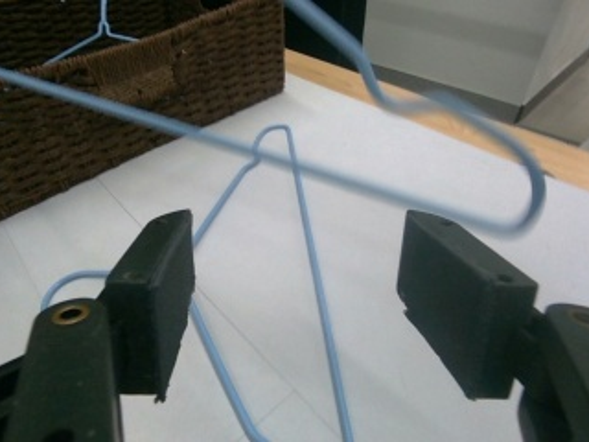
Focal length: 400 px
> Can you see whether point 367,196 or point 475,61 is farther from the camera?
point 475,61
> 10 inches: is point 177,415 farther than that from the camera?
no
> Is point 48,56 in excess of 10 inches from the lens?
yes
> Depth of point 26,76 from the viewer, in inches? No need to be exact.
12 inches
> Depth of point 80,244 from the viewer, in inches? No need to be exact.
12 inches
> What's the depth of point 35,223 in this frame, in inches? No need to be exact.
13 inches
